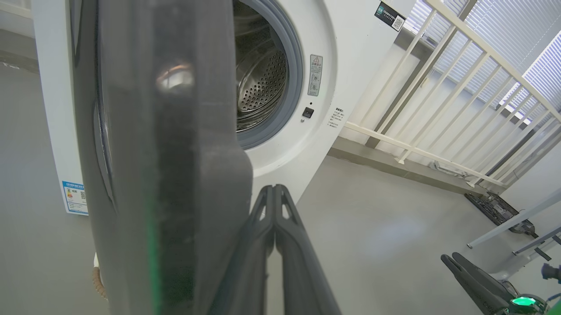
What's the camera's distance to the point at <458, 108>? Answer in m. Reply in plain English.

Roughly 1.54 meters from the viewpoint.

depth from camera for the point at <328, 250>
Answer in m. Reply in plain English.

Maybe 0.75 meters.

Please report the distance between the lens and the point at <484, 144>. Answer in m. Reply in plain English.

It's 1.80 meters away.

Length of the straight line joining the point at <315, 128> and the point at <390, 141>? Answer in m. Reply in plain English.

My estimate is 1.38 meters.

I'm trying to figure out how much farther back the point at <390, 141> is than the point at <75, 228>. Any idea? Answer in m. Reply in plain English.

My estimate is 1.14 meters.

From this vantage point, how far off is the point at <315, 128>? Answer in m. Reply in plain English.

The depth is 0.48 meters.

